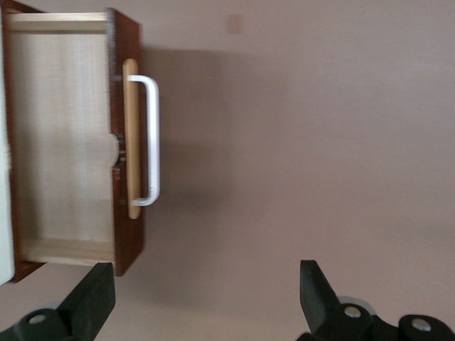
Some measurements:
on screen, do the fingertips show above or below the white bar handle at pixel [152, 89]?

The fingertips appear below the white bar handle at pixel [152, 89] in the camera image.

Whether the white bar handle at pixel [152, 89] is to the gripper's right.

nope

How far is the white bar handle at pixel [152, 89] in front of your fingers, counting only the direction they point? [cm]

Around 25.5 centimetres forward.

